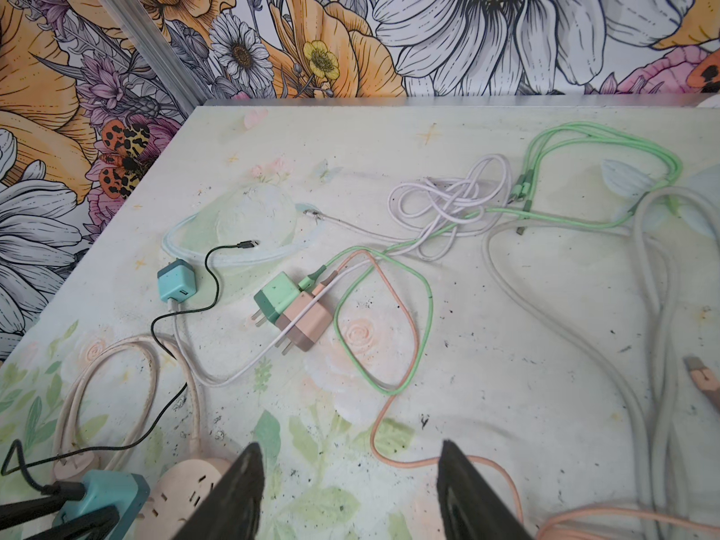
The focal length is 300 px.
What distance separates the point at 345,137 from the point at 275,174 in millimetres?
119

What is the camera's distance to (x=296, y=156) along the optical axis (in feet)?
1.550

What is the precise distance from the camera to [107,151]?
57.2 cm

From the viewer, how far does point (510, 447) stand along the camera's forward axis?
23.2 centimetres

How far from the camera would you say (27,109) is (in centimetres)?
47.1

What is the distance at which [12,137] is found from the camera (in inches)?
18.15

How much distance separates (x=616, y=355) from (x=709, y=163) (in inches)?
7.90

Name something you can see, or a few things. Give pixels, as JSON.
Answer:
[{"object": "orange cable", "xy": [416, 338]}]

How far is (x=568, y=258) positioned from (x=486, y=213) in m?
0.087

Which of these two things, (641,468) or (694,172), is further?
(694,172)

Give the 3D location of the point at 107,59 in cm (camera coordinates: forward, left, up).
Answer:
(55.0, 45.8, 35.6)

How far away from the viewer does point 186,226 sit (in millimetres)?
471

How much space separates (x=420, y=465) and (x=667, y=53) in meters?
0.456

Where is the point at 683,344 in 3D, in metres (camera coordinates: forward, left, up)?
(0.234, -0.243, -0.053)

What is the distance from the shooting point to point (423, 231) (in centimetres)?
33.8

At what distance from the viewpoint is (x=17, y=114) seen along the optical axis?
1.520 feet

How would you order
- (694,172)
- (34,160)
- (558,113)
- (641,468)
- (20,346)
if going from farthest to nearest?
(34,160)
(20,346)
(558,113)
(694,172)
(641,468)

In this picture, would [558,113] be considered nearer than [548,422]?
No
